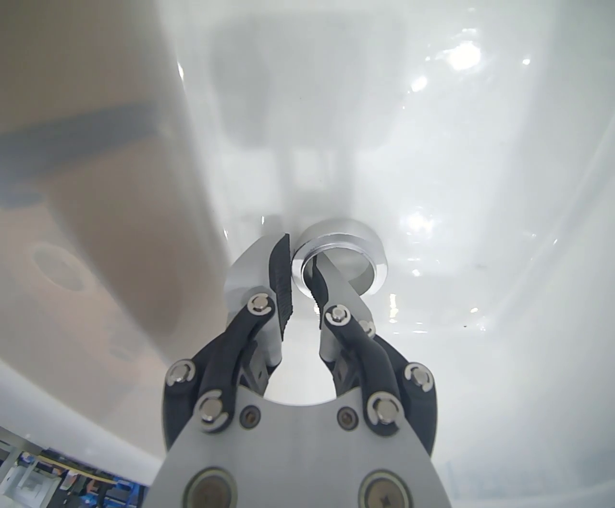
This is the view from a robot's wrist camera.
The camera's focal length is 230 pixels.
Looking at this photo, what's the depth of point (165,246)?
=> ~90 millimeters
Looking at this photo, what's the depth of point (153,14)?
=> ~69 millimeters
Looking at this photo, what's the depth of point (249,351)?
=> ~77 millimeters
Looking at this photo, what's the depth of point (118,362)?
=> ~70 millimeters
Looking at this photo, what's the depth of point (347,284)?
=> ~104 millimeters
Looking at this photo, what's the depth of point (370,180)?
=> ~100 millimeters
How much distance lies between point (249,351) and point (118,362), point to point?
=> ~41 millimeters
